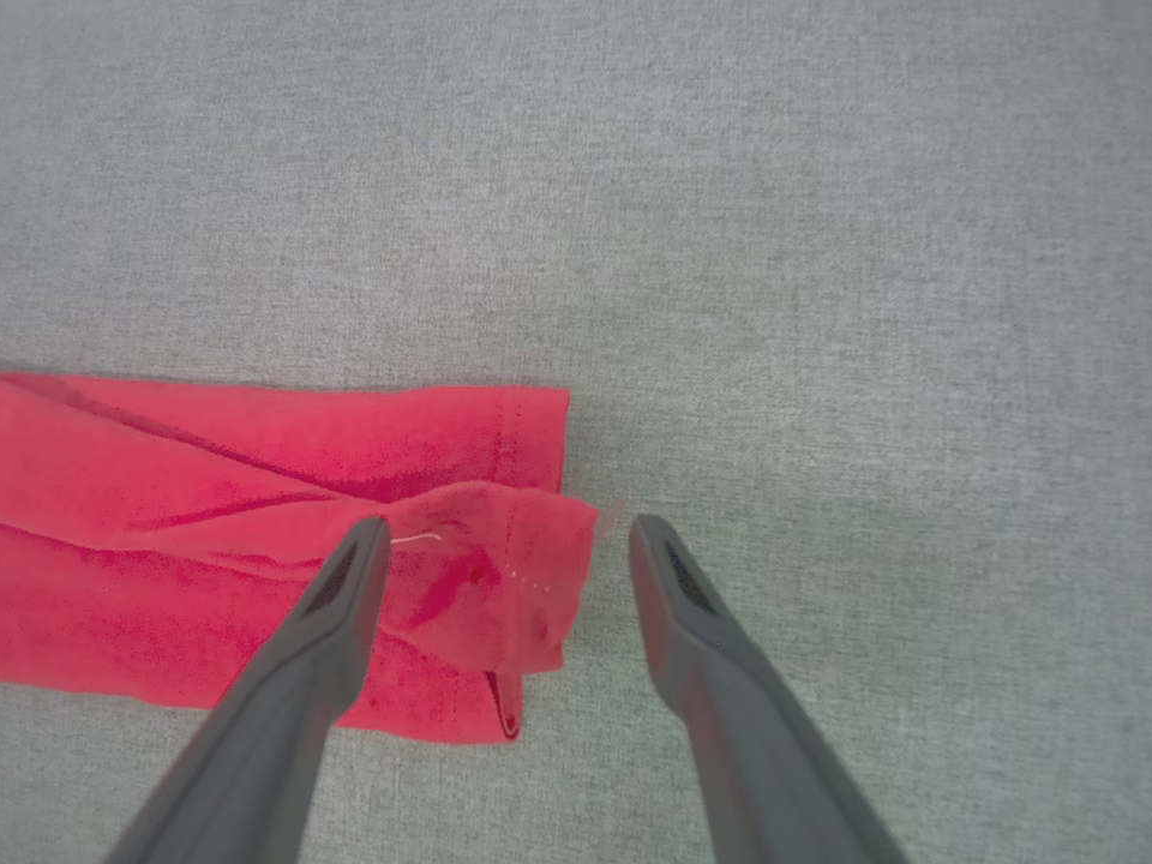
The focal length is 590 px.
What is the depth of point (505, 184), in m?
0.184
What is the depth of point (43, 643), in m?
0.184
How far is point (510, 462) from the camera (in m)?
0.158
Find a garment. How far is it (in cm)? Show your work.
Position in the image: (71, 535)
Opposite edges: (131, 695), (164, 383)
Apparent size = sqrt((164 - 131)^2 + (695 - 383)^2) = 314 px
Actual size: about 9.7 cm
Depth = focal length * actual size / apparent size = 590 * 9.7 / 314 = 18.2 cm
